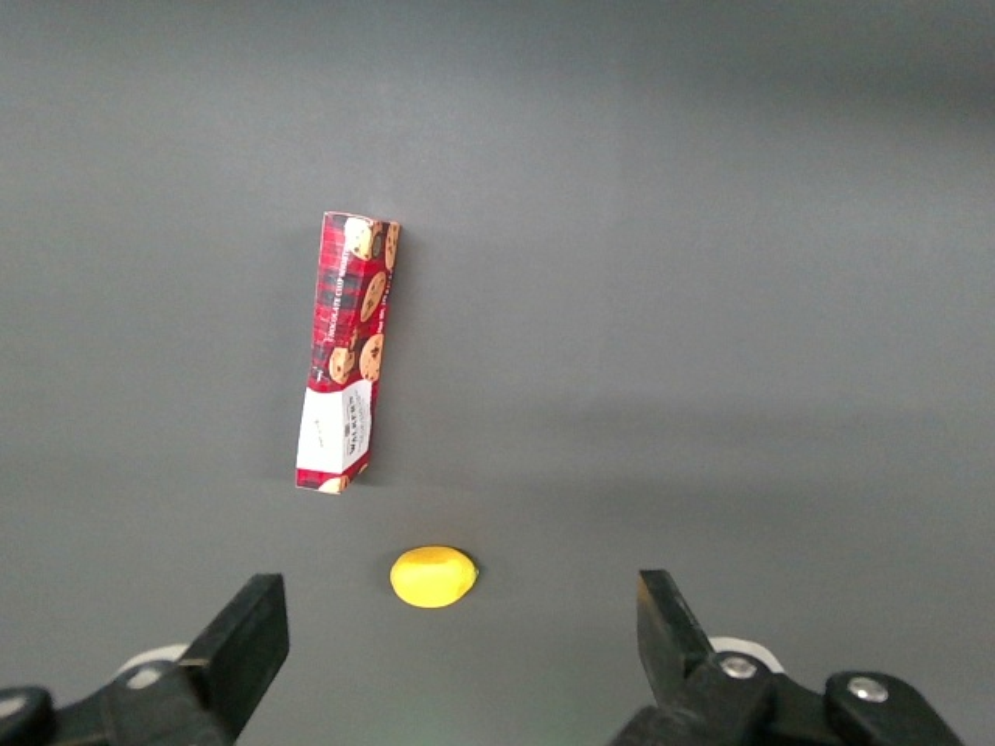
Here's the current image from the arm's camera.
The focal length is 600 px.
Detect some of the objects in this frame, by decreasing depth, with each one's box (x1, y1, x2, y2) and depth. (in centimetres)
1. yellow lemon: [390, 546, 479, 608], 56.8 cm
2. red cookie box: [295, 211, 400, 493], 46.4 cm

